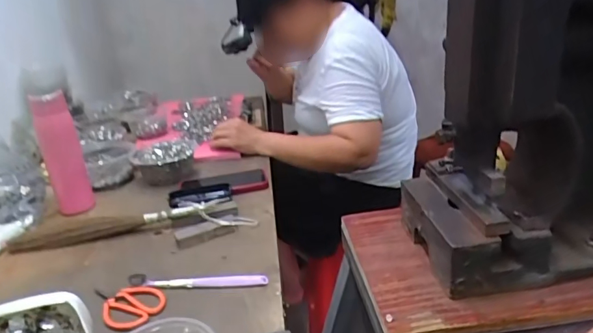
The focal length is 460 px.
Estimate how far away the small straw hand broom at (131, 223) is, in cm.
73.1
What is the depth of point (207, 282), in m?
0.585
